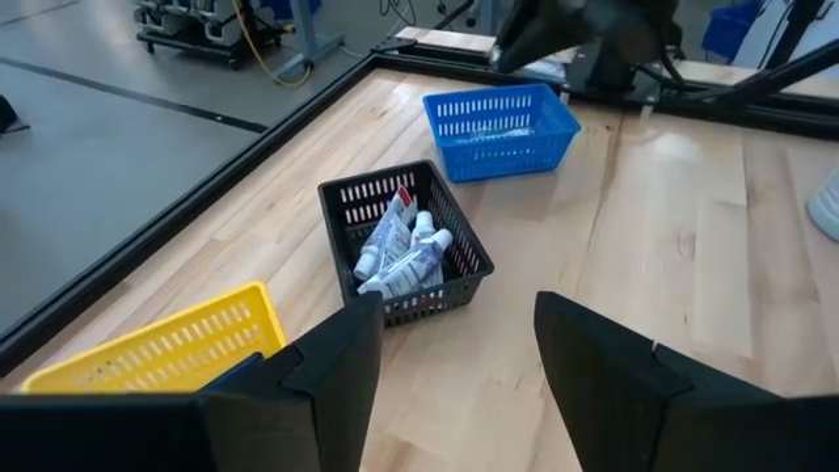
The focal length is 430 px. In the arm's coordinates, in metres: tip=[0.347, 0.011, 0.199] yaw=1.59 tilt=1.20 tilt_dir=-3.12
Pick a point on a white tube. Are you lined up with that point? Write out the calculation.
White tube: pixel (386, 247)
Spot straight below the gripper: below the image
Offset right in the image ≈ -0.044 m
Offset up in the image ≈ 0.209 m
Image right, in the arm's axes = (cos(yaw), sin(yaw)) = (cos(1.59), sin(1.59)) = (-0.019, 1.000)
Image up, in the arm's axes = (-sin(yaw), cos(yaw)) = (-1.000, -0.019)
Move = offset right × image right + offset up × image up = -0.044 × (-0.019, 1.000) + 0.209 × (-1.000, -0.019) = (-0.208, -0.048) m
New position = tip + move = (0.347, 0.011) + (-0.208, -0.048) = (0.139, -0.037) m
Distance to move = √((-0.208)² + (-0.048)²) = 0.213 m
Lined up (within 0.02 m)? 0.213 ≥ 0.02, so no
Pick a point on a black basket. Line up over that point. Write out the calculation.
Black basket: pixel (357, 196)
Spot straight below the gripper: below the image
Offset right in the image ≈ -0.075 m
Offset up in the image ≈ 0.267 m
Image right, in the arm's axes = (cos(yaw), sin(yaw)) = (cos(1.59), sin(1.59)) = (-0.019, 1.000)
Image up, in the arm's axes = (-sin(yaw), cos(yaw)) = (-1.000, -0.019)
Move = offset right × image right + offset up × image up = -0.075 × (-0.019, 1.000) + 0.267 × (-1.000, -0.019) = (-0.266, -0.080) m
New position = tip + move = (0.347, 0.011) + (-0.266, -0.080) = (0.081, -0.069) m
Distance to move = √((-0.266)² + (-0.080)²) = 0.278 m
Lined up to begin with (within 0.02 m)? 0.278 ≥ 0.02, so no
